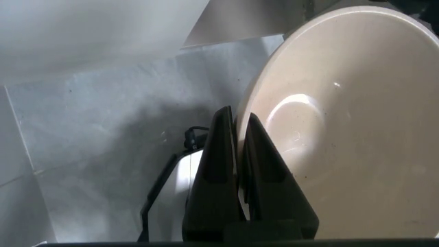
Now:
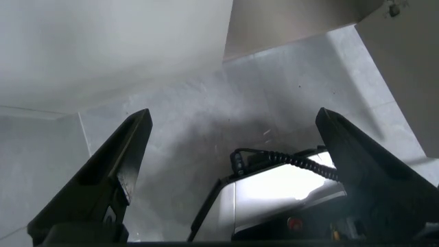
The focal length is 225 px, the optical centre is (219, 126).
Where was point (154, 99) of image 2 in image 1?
[103, 79]
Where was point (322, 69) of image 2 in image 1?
[257, 67]
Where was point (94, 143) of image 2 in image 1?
[26, 121]
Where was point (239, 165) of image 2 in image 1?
[193, 141]
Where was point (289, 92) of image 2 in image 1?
[230, 84]
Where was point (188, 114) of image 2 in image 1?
[139, 97]
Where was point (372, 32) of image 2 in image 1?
hidden
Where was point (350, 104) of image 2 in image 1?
hidden
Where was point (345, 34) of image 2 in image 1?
[275, 41]
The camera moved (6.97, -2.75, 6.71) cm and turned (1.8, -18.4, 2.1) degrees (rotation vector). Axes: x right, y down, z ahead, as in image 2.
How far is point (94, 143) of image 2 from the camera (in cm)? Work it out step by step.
Match in image 1: (26, 121)
Lens distortion: small
Corrected for the turn = (26, 121) rotated by (-1.8, 18.4, -2.1) degrees = (127, 133)
Shift in x = 127 - 94 = 33 px
Pixels from centre = 127 - 219 = -92 px
Depth = (focal length * move right - pixels from centre * move ahead) / shift = (225 * 6.97 - (-92) * 6.71) / 33 = (1568.25 - (-617.32)) / 33 = 2185.57 / 33 = 66.2 cm
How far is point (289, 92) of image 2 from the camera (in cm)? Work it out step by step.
Match in image 1: (230, 84)
Lens distortion: small
Corrected for the turn = (230, 84) rotated by (-1.8, 18.4, -2.1) degrees = (304, 87)
Shift in x = 304 - 289 = 15 px
Pixels from centre = 304 - 219 = 85 px
Depth = (focal length * move right - pixels from centre * move ahead) / shift = (225 * 6.97 - 85 * 6.71) / 15 = (1568.25 - 570.35) / 15 = 997.9 / 15 = 66.5 cm
